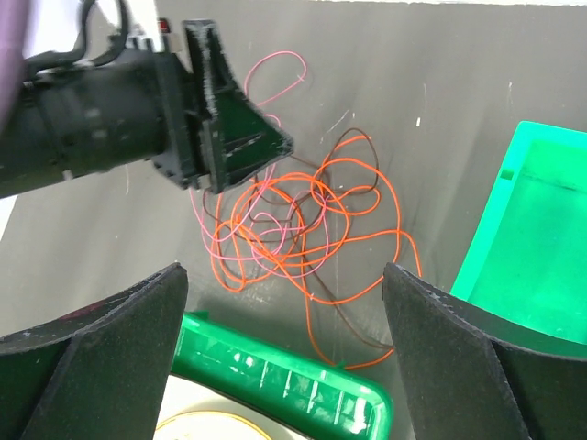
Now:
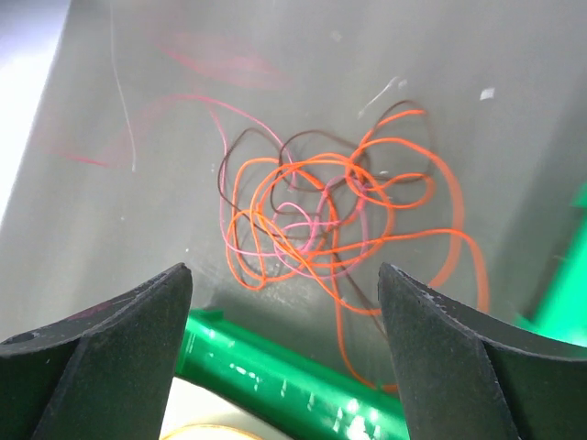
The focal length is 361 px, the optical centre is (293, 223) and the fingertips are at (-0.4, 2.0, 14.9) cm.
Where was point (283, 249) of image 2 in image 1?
[260, 253]
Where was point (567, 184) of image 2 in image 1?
[481, 190]
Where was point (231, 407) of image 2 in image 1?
[218, 396]
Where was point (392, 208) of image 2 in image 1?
[349, 215]
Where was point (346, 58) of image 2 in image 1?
[309, 95]
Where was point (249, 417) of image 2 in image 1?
[233, 403]
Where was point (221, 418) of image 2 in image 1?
[210, 405]
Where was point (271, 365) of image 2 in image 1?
[252, 358]
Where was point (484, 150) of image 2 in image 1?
[418, 166]
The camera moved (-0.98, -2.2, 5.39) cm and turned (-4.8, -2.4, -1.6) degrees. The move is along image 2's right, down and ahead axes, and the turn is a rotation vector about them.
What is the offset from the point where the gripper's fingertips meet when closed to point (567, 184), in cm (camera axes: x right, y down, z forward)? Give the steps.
In image 1: (481, 190)
Lens distortion: small
Corrected for the turn = (481, 190) rotated by (4.8, 2.4, 1.6) degrees = (504, 164)
Disparity in x = 504 - 567 = -63 px
Pixels from centre = 504 - 293 = 211 px
Depth = (focal length * move right - pixels from centre * move ahead) / disparity = (361 * (-0.98) - 211 * 5.39) / (-63) = (-353.78 - 1137.29) / (-63) = -1491.07 / (-63) = 23.7 cm
Right of the camera ~ 18.3 cm
Down from the camera ~ -2.6 cm
From the fingertips = (right, down, depth) - fingertips = (18.3, -2.6, 23.7) - (-0.4, 2.0, 14.9) = (18.7, -4.6, 8.8) cm
Between the fingers? no
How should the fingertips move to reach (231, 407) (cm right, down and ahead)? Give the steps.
In image 1: (218, 396)
Lens distortion: small
Corrected for the turn = (218, 396) rotated by (4.8, 2.4, 1.6) degrees = (232, 357)
Disparity in y = 357 - 407 = -50 px
Pixels from centre = 357 - 223 = 134 px
Depth = (focal length * move down - pixels from centre * move ahead) / disparity = (361 * (-2.2) - 134 * 5.39) / (-50) = (-794.2 - 722.26) / (-50) = -1516.46 / (-50) = 30.3 cm
Right of the camera ~ -5.3 cm
Down from the camera ~ 15.6 cm
From the fingertips = (right, down, depth) - fingertips = (-5.3, 15.6, 30.3) - (-0.4, 2.0, 14.9) = (-4.9, 13.6, 15.4) cm
Between the fingers? no
